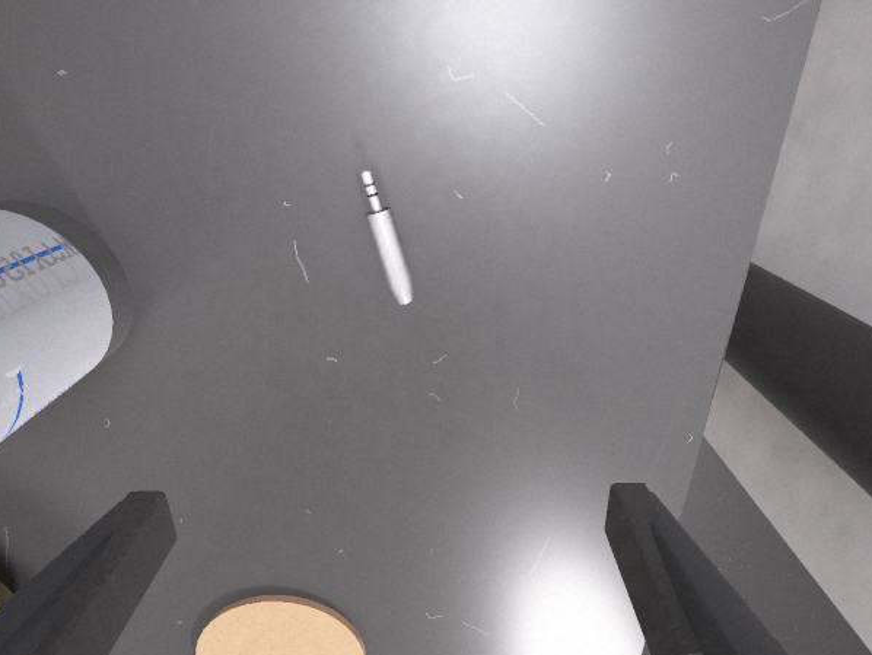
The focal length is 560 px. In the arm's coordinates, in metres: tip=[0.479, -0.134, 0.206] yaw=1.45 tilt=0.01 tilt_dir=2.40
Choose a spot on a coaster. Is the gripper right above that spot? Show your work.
Coaster: pixel (280, 651)
Where the gripper would land: (416, 296)
Offset right in the image: about -0.076 m
Offset up in the image: about -0.189 m
Image right, in the arm's axes = (cos(yaw), sin(yaw)) = (cos(1.45), sin(1.45)) = (0.121, 0.993)
Image up, in the arm's axes = (-sin(yaw), cos(yaw)) = (-0.993, 0.121)
Move = offset right * image right + offset up * image up = -0.076 * (0.121, 0.993) + (-0.189) * (-0.993, 0.121) = (0.178, -0.098) m
New position = tip + move = (0.479, -0.134) + (0.178, -0.098) = (0.657, -0.232) m
Length of the move = sqrt(0.178^2 + (-0.098)^2) = 0.203 m
Lined up (within 0.02 m)? 0.203 >= 0.02, so no
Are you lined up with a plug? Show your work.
Plug: pixel (388, 244)
Where the gripper would land: (416, 296)
Offset right in the image: about -0.009 m
Offset up in the image: about 0.022 m
Image right, in the arm's axes = (cos(yaw), sin(yaw)) = (cos(1.45), sin(1.45)) = (0.121, 0.993)
Image up, in the arm's axes = (-sin(yaw), cos(yaw)) = (-0.993, 0.121)
Move = offset right * image right + offset up * image up = -0.009 * (0.121, 0.993) + 0.022 * (-0.993, 0.121) = (-0.023, -0.006) m
New position = tip + move = (0.479, -0.134) + (-0.023, -0.006) = (0.456, -0.140) m
Length of the move = sqrt((-0.023)^2 + (-0.006)^2) = 0.024 m
Lined up (within 0.02 m)? 0.024 >= 0.02, so no
